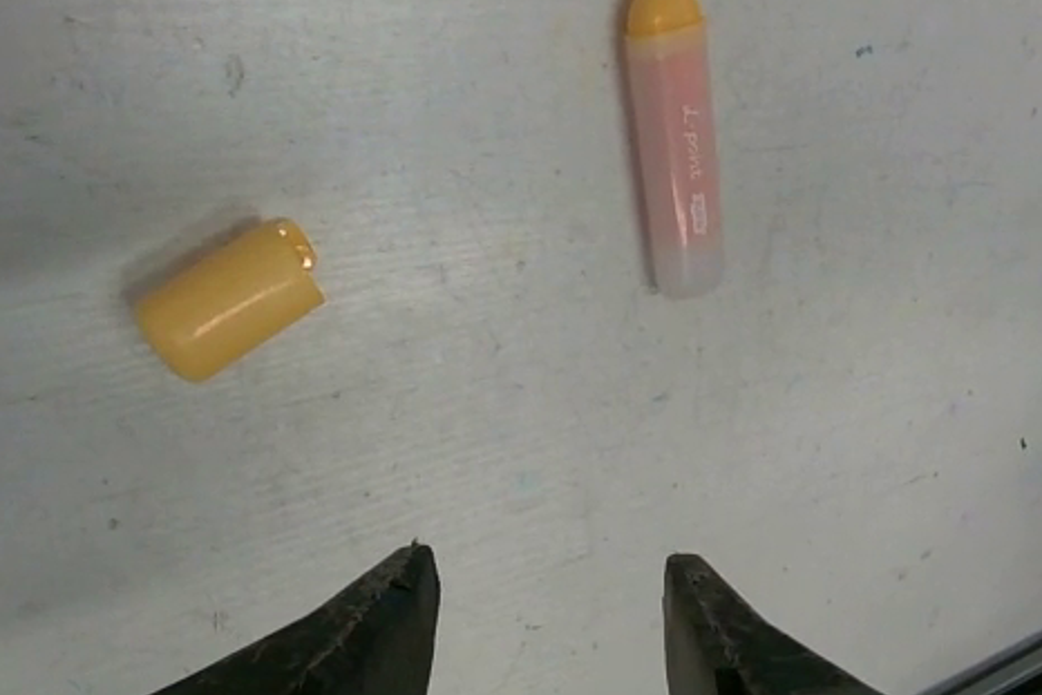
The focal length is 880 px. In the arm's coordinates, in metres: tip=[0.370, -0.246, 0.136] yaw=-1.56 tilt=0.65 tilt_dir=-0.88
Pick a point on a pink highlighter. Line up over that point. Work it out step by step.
Pink highlighter: at (667, 52)
Where the gripper would land: (335, 353)
Error right in the image ≈ 0.095 m
Error up in the image ≈ 0.074 m
Image right, in the arm's axes = (cos(yaw), sin(yaw)) = (cos(-1.56), sin(-1.56)) = (0.011, -1.000)
Image up, in the arm's axes = (-sin(yaw), cos(yaw)) = (1.000, 0.011)
Move = error right × image right + error up × image up = 0.095 × (0.011, -1.000) + 0.074 × (1.000, 0.011) = (0.075, -0.094) m
New position = tip + move = (0.370, -0.246) + (0.075, -0.094) = (0.445, -0.340) m
Length of the move = √(0.075² + (-0.094)²) = 0.120 m
Already lined up (within 0.02 m)? 0.120 ≥ 0.02, so no
